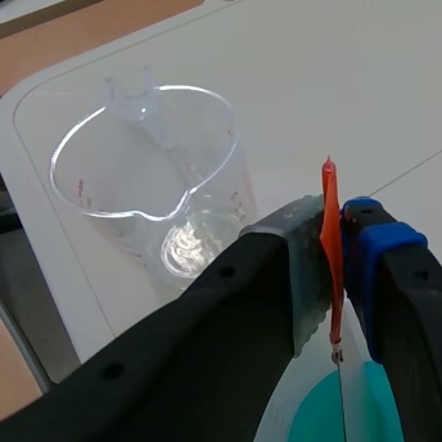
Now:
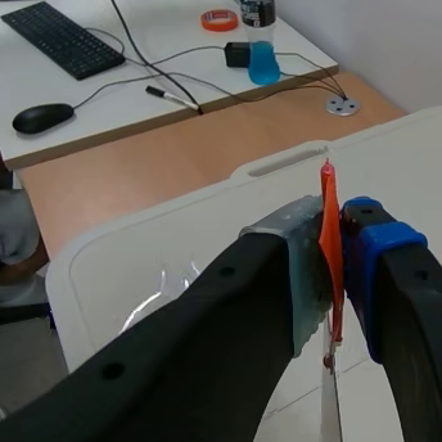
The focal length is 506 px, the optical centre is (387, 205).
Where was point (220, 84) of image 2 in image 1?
out of view
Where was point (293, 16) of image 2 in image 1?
out of view
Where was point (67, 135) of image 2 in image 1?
[24, 7]
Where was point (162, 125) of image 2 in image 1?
out of view
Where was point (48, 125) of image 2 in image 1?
out of view
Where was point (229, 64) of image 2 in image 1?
out of view
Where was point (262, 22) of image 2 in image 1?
out of view
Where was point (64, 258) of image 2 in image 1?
[7, 106]
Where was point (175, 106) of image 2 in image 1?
out of view
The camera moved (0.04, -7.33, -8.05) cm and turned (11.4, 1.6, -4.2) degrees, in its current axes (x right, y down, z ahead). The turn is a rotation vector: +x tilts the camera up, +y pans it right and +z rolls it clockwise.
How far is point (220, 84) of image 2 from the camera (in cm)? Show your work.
Same point in image 1: out of view, so can't triangulate
Depth ≈ 107.8 cm
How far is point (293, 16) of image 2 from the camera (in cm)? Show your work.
Same point in image 1: out of view, so can't triangulate
Depth ≈ 129.3 cm
